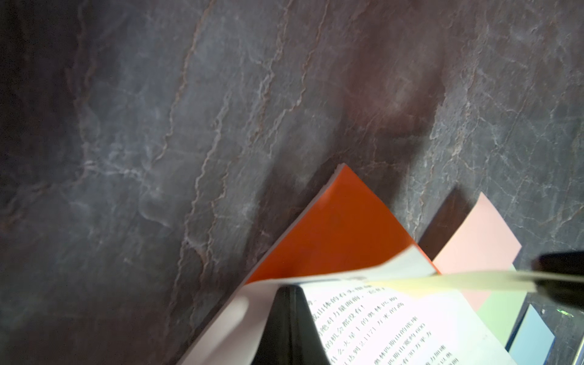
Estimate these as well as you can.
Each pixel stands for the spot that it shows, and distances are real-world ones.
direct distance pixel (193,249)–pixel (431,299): 135 millimeters
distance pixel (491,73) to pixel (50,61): 223 millimeters
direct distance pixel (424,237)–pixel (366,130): 73 millimeters
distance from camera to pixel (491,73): 132 millimeters
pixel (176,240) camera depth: 85 millimeters
